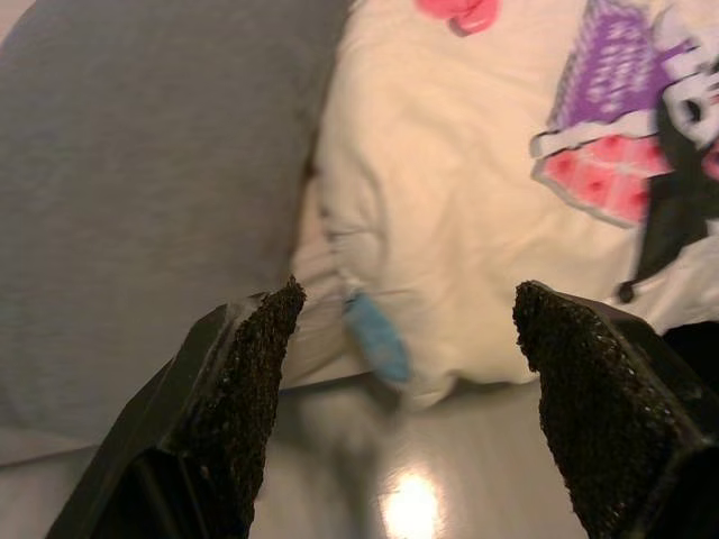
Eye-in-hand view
- Need the small blue tag near x=375, y=338's length.
[A] 8 cm [B] 4 cm
- A
- Compute the depth of the small blue tag near x=375, y=338 in camera coordinates.
[A] 32 cm [B] 59 cm [C] 108 cm
- A
